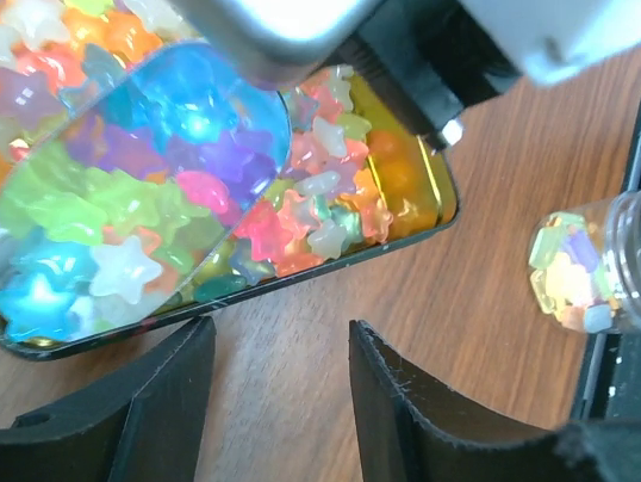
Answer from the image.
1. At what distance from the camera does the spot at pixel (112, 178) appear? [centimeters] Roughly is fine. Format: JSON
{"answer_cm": 15}
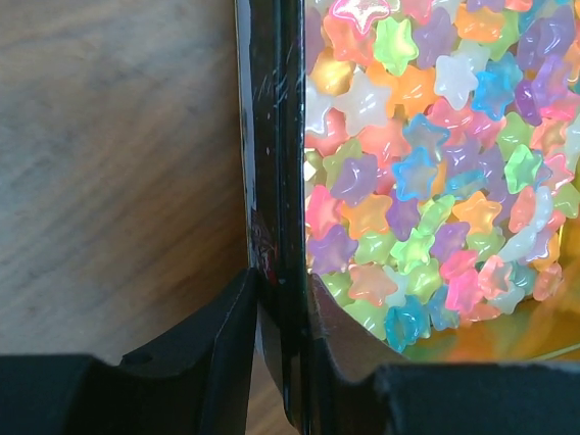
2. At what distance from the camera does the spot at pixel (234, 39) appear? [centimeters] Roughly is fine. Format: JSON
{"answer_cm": 13}
